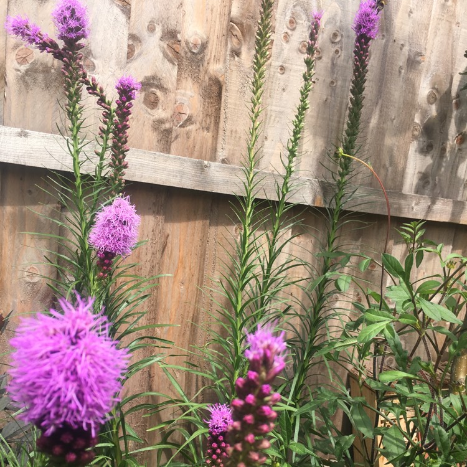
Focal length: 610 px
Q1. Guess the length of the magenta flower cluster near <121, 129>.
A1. About 13.4 cm.

